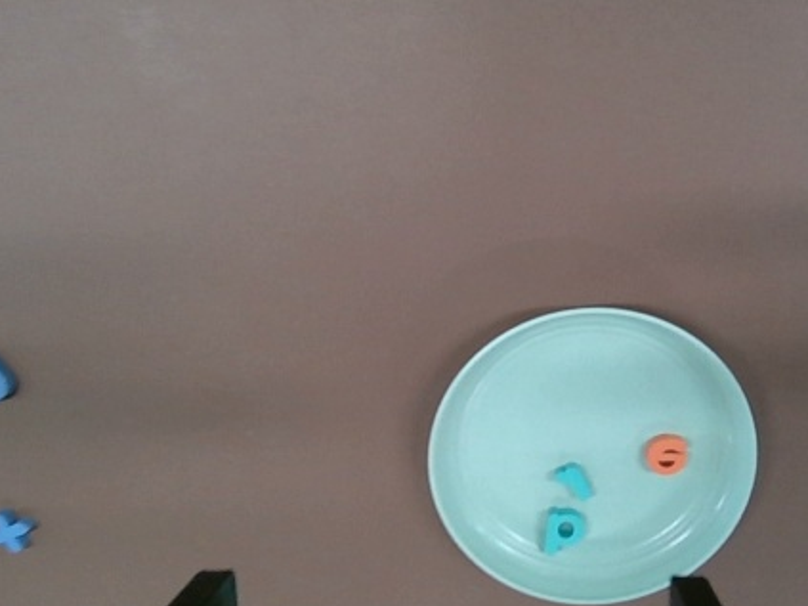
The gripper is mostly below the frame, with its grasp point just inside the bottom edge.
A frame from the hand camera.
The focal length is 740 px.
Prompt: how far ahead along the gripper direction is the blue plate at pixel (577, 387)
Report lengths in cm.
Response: 29.2cm.

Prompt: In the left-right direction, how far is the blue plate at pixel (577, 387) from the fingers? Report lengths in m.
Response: Approximately 0.056m to the right.

